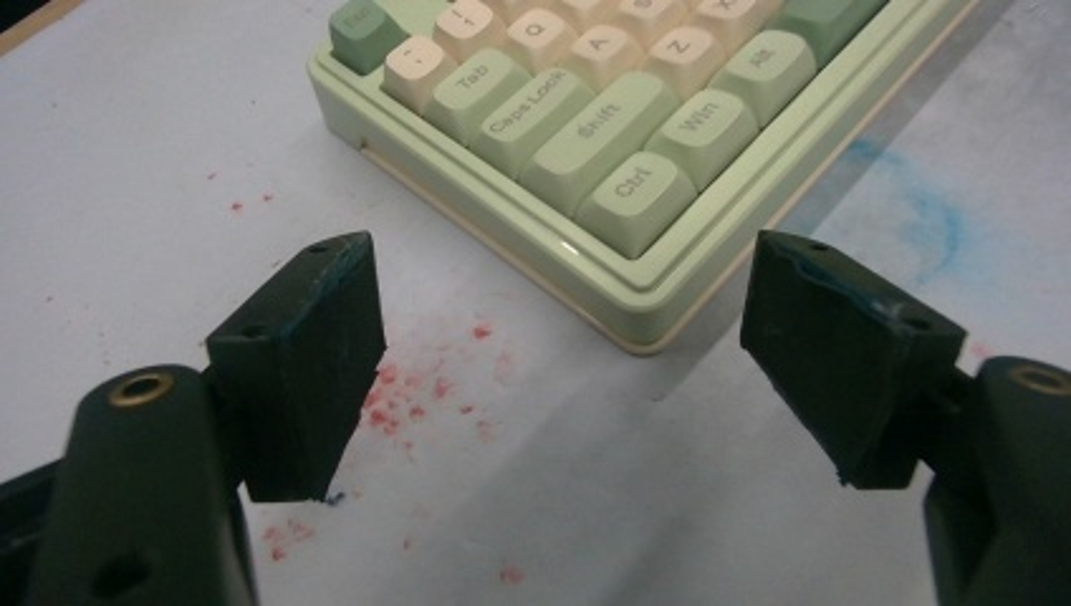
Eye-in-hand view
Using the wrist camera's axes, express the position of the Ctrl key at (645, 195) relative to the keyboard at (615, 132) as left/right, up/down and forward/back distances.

5 mm right, 16 mm down, 9 mm back.

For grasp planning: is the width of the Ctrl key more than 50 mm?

No.

